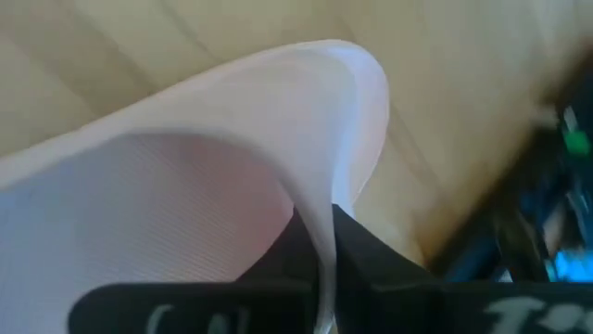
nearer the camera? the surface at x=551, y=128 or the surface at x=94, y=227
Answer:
the surface at x=94, y=227
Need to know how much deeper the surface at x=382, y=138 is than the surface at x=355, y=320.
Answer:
12.8 cm
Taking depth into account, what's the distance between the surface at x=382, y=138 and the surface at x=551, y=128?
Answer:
17.0 cm
